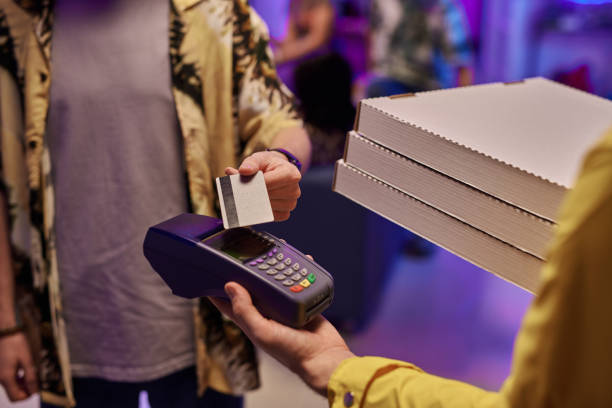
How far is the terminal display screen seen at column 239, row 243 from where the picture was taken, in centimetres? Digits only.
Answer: 81.6
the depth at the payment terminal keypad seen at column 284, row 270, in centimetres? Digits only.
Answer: 80.6
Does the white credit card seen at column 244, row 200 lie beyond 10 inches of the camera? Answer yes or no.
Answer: yes
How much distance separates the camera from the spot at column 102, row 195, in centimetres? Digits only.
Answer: 111.4
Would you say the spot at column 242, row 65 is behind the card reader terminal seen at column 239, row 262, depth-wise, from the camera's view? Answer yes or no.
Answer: yes
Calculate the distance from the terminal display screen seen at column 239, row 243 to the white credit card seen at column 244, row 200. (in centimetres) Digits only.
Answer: 4.4
